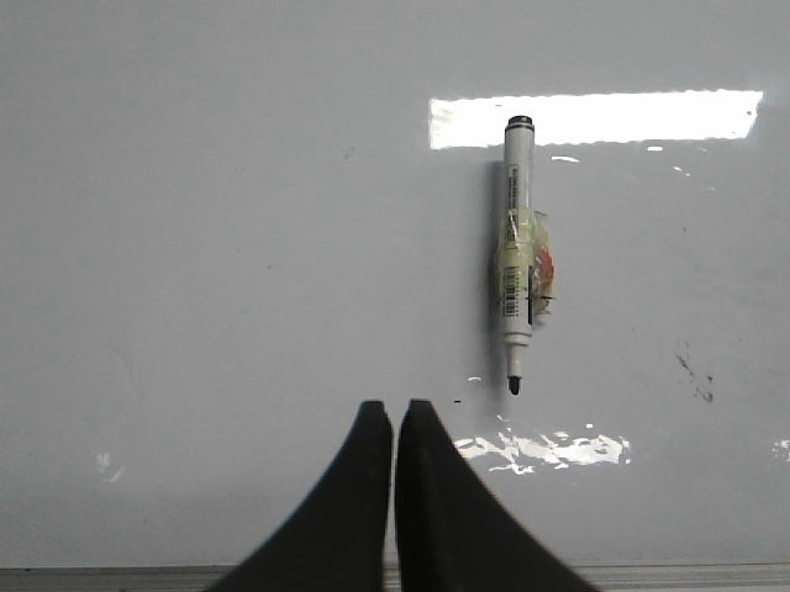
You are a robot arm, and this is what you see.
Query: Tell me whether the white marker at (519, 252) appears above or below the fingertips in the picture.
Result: above
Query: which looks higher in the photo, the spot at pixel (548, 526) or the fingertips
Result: the fingertips
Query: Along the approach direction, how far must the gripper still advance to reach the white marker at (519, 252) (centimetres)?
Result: approx. 16.7 cm
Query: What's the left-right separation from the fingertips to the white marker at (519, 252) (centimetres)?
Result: 5.9 cm to the right
